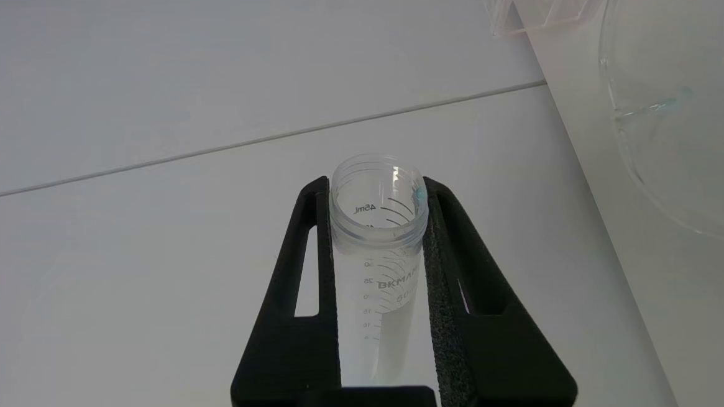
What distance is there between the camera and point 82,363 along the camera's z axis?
382mm

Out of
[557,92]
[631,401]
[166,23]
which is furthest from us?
[166,23]

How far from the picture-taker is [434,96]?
424 millimetres

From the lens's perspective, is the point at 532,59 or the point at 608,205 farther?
the point at 532,59

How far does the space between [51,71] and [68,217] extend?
21.4 centimetres

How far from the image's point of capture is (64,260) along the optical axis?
421mm

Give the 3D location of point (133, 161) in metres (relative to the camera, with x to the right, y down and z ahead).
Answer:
(-0.262, -0.048, 0.447)

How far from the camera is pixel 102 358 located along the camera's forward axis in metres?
0.382

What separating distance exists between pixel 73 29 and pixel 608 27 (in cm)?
62.2

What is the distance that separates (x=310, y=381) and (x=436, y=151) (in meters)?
0.353

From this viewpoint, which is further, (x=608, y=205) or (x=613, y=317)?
(x=608, y=205)

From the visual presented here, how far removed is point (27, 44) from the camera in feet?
1.719

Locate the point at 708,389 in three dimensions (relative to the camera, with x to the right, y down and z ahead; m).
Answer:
(0.243, 0.131, 0.288)

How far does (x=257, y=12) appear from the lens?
1.614 ft

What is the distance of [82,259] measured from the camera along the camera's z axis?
1.377 ft

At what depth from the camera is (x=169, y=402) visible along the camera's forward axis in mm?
357

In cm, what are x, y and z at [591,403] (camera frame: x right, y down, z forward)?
(17.6, 15.4, 31.2)

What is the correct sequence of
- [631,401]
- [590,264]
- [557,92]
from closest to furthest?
[631,401], [590,264], [557,92]

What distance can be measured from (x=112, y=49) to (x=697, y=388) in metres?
0.689

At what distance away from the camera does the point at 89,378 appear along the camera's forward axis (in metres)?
0.375

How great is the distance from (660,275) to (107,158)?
556 mm

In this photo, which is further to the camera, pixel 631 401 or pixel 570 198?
pixel 570 198

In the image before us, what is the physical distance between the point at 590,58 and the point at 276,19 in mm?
345
